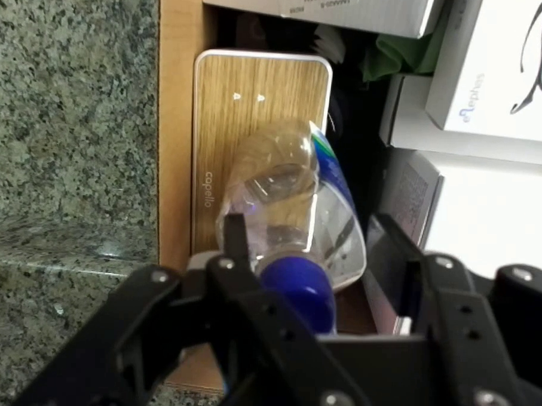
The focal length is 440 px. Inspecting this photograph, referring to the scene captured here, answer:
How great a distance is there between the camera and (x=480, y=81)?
0.25 metres

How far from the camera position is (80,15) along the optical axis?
0.45 meters

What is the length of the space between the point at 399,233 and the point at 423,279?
29 millimetres

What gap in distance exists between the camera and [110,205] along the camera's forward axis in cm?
52.4

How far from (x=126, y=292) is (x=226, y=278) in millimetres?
27

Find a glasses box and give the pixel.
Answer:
(521, 62)

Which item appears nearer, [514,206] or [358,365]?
[358,365]

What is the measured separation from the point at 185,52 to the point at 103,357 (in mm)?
223

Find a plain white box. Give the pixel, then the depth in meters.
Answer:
[521, 218], 0.285 meters

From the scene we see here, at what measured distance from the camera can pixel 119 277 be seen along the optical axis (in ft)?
1.40

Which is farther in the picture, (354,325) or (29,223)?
(29,223)

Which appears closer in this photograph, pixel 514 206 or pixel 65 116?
pixel 514 206

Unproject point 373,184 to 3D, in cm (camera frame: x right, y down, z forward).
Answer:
(9.0, -1.7, 40.1)

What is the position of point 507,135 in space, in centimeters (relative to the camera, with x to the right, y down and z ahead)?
(13.4, -3.9, 26.3)

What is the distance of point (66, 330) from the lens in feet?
1.49

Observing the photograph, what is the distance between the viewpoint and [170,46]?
0.753 ft

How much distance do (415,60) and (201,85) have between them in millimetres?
147

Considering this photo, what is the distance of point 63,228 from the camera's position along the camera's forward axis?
1.670ft

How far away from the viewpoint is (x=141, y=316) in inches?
3.92
